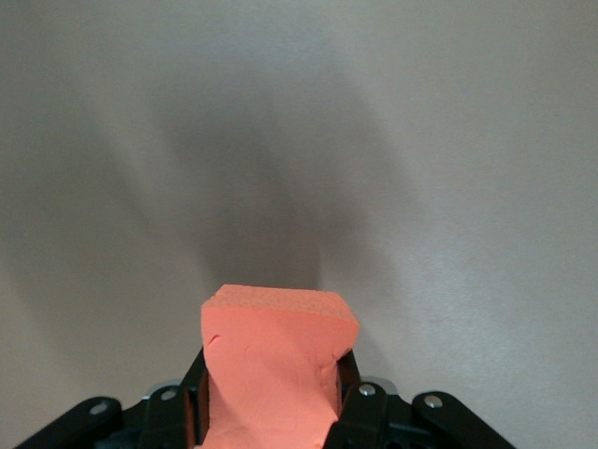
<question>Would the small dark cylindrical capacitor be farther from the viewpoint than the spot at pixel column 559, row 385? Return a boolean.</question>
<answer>This photo doesn't show any small dark cylindrical capacitor.</answer>
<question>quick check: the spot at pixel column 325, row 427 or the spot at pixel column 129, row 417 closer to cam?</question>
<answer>the spot at pixel column 129, row 417</answer>
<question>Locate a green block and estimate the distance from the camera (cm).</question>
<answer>I can't spot any green block.</answer>
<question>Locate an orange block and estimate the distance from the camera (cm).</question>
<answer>column 276, row 366, 13 cm</answer>
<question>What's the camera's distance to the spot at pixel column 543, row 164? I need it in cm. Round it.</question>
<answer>20 cm</answer>
